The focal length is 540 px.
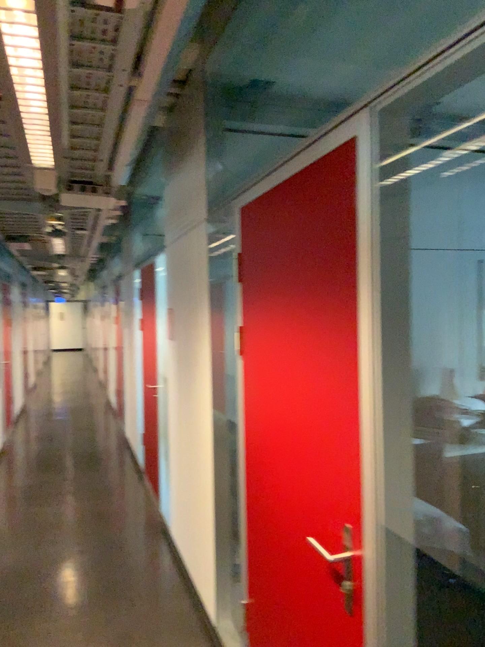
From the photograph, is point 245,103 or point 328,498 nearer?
point 328,498

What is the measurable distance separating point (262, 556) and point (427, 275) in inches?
124

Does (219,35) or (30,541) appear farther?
(30,541)

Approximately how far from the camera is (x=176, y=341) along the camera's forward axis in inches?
120

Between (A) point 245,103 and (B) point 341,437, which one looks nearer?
(B) point 341,437

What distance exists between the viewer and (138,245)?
4.39 m

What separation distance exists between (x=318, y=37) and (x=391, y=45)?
16.9 inches

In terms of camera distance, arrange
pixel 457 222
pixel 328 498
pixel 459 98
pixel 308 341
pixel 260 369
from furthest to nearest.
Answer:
pixel 457 222 > pixel 459 98 > pixel 260 369 > pixel 308 341 > pixel 328 498

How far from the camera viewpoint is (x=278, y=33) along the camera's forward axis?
2770 millimetres

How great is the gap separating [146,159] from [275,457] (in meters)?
3.09

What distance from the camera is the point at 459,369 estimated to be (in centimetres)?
450

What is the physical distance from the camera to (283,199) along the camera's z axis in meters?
1.70

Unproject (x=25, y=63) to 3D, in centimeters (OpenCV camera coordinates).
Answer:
(-52, -61, 130)

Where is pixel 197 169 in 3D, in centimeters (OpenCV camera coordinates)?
(-23, -77, 280)

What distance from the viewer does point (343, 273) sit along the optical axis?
134 centimetres

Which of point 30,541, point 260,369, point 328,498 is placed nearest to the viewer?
point 328,498

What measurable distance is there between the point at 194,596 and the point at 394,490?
2.26m

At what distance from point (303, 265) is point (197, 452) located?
1679 mm

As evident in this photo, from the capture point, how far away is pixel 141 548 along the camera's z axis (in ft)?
12.3

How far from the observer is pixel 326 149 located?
142 centimetres

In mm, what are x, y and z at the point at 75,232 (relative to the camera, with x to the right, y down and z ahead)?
(-1160, -587, 3768)

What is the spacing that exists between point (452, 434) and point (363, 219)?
122 inches

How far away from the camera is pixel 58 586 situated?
3.26 m
